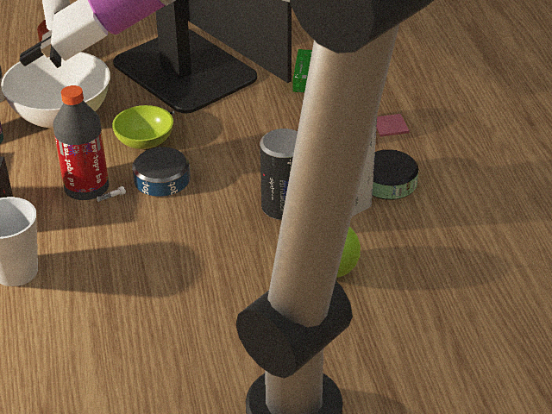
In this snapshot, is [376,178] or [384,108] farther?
[384,108]

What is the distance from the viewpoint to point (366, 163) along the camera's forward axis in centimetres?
150.8

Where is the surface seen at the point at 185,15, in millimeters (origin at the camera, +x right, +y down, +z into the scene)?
(-149, -312, 1751)

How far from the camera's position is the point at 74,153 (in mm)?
1532

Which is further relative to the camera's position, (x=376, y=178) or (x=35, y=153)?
(x=35, y=153)

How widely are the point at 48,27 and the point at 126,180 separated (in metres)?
0.42

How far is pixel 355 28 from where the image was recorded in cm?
81.3

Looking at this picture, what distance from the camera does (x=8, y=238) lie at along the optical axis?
4.528 feet

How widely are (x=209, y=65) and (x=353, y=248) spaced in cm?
56.6

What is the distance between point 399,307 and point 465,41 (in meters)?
0.69

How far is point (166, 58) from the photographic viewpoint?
1.82 m

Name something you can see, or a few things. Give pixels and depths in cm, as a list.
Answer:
- tile (391, 125): 171.8 cm

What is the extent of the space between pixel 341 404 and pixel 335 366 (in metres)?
0.09

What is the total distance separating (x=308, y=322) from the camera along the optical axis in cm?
111.5

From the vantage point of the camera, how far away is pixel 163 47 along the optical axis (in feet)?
5.94

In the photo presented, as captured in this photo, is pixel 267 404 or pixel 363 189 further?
pixel 363 189

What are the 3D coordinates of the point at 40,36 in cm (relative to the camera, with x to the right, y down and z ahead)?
(-41.7, -30.1, 189.4)

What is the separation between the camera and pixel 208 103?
1.77m
